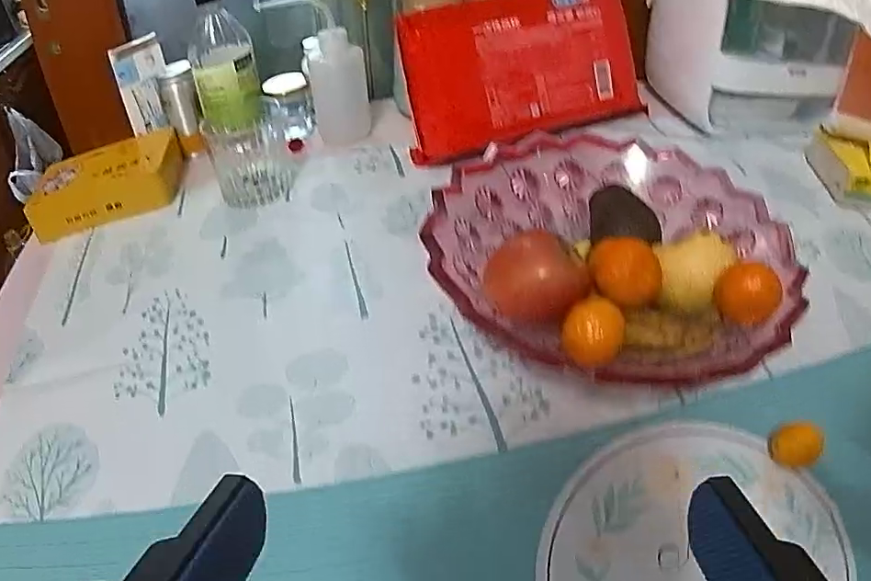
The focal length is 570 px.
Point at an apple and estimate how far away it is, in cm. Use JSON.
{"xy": [534, 277], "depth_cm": 34.0}
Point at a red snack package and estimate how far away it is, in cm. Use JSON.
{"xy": [520, 74], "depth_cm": 52.6}
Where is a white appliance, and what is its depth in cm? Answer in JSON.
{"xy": [750, 19], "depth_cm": 49.5}
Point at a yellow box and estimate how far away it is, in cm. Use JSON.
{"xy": [107, 185], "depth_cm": 49.2}
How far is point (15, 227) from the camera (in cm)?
131.0
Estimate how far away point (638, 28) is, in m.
0.672
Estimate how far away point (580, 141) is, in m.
0.469
